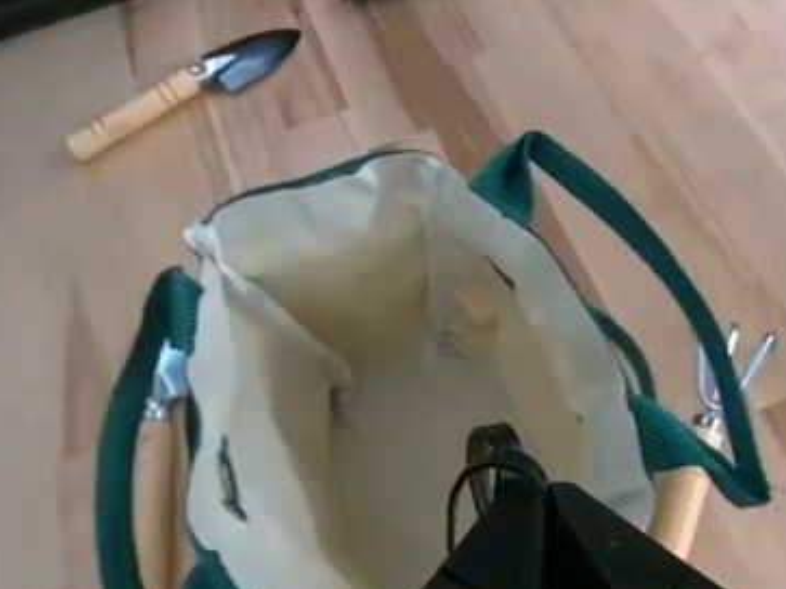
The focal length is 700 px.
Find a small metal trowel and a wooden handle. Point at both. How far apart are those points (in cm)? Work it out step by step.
Small metal trowel: at (243, 61), depth ≈ 48.3 cm
Wooden handle: at (148, 107), depth ≈ 46.6 cm
Offset in the image plane ≈ 7.0 cm
Depth offset = 48.3 - 46.6 = 1.7 cm
Distance = √(offset in the image plane² + depth offset²) = √(7.0² + 1.7²) = 7.2 cm
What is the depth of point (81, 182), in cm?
45.7
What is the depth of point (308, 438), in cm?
33.8
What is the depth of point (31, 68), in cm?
50.4
